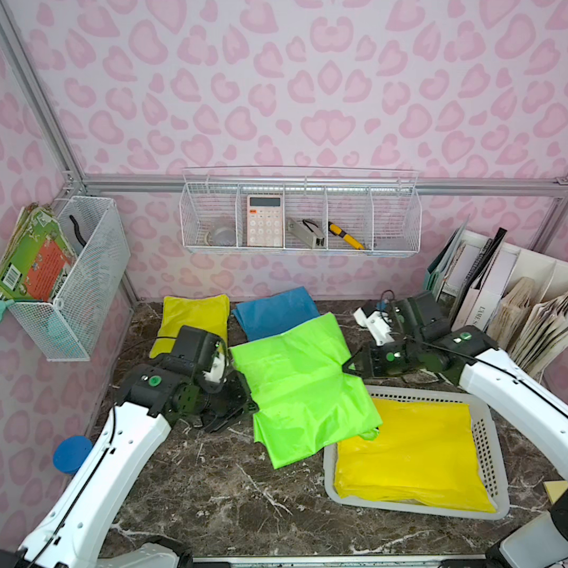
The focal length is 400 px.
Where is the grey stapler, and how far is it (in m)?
(312, 236), 0.908 m
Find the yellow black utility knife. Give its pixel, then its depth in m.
(335, 228), 1.011 m
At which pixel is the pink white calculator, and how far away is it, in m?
(264, 210), 0.966 m
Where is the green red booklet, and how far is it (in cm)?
(39, 254), 74.8 cm
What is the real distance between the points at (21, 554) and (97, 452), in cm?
11.0
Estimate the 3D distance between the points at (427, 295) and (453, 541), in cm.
52.0
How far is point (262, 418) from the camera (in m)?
0.73
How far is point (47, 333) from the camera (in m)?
0.76
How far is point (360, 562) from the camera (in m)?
0.78
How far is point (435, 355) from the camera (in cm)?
57.4
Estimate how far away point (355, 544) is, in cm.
79.8
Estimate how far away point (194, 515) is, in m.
0.83
